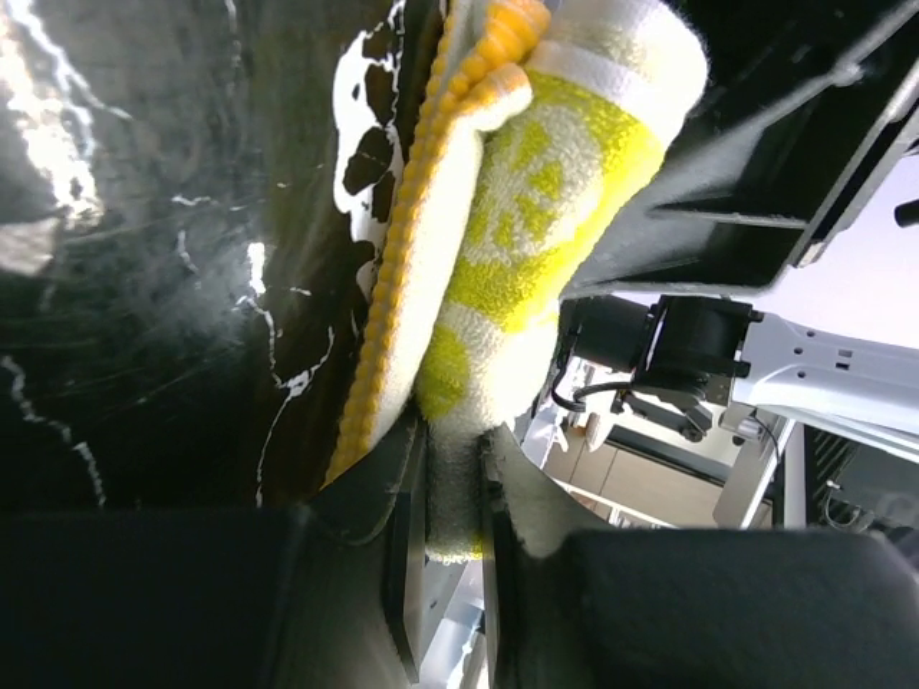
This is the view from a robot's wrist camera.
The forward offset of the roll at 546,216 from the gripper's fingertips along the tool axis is 0.010m.
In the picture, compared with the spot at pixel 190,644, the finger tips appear higher.
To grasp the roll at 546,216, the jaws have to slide right.
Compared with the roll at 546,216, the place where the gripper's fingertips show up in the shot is lower.
